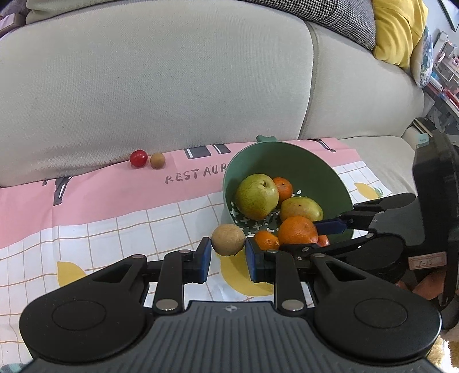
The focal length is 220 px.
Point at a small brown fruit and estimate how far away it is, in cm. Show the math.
Position in the image: (228, 237)
Endpoints: (228, 223), (228, 256)
Size in the image = 256 - 223 = 33 px
Physical size ≈ 2.3 cm
Depth = focal length * physical size / size in the image = 220 * 2.3 / 33 = 15.3 cm
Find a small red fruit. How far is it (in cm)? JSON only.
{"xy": [139, 158], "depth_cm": 34.0}
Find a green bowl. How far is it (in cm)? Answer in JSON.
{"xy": [313, 179], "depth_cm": 34.1}
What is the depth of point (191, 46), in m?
0.29
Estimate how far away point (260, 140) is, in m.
0.31
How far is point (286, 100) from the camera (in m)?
0.42
